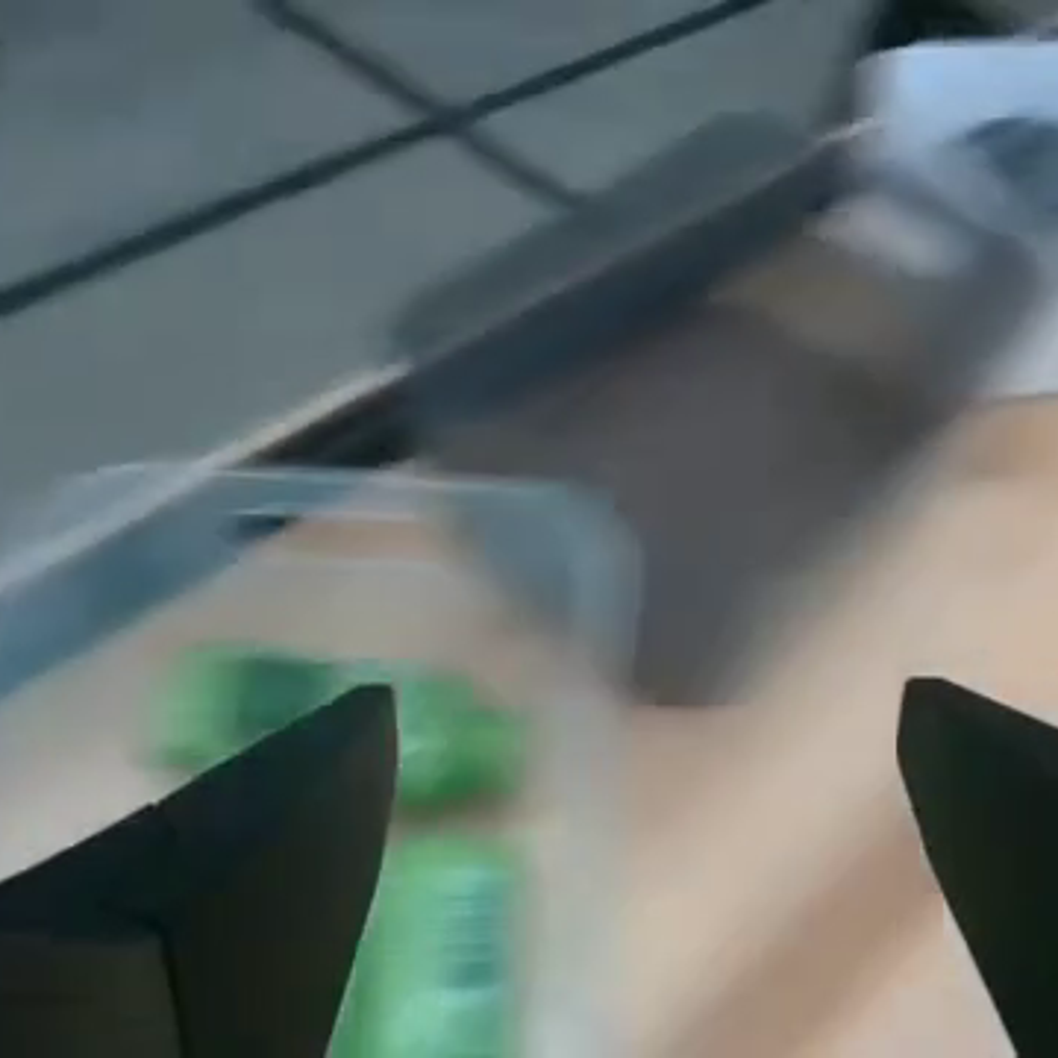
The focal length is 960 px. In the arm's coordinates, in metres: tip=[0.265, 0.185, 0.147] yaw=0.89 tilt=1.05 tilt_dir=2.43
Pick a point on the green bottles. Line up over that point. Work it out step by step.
Green bottles: pixel (462, 747)
Spot straight below the gripper: (585, 1045)
Error right in the picture ≈ -0.035 m
Error up in the picture ≈ 0.073 m
Picture right, in the arm's axes = (cos(yaw), sin(yaw)) = (cos(0.89), sin(0.89)) = (0.629, 0.777)
Picture up, in the arm's axes = (-sin(yaw), cos(yaw)) = (-0.777, 0.629)
Move = error right * picture right + error up * picture up = -0.035 * (0.629, 0.777) + 0.073 * (-0.777, 0.629) = (-0.079, 0.019) m
New position = tip + move = (0.265, 0.185) + (-0.079, 0.019) = (0.186, 0.204) m
Length of the move = sqrt((-0.079)^2 + 0.019^2) = 0.081 m
Lined up already (within 0.02 m)? 0.081 >= 0.02, so no
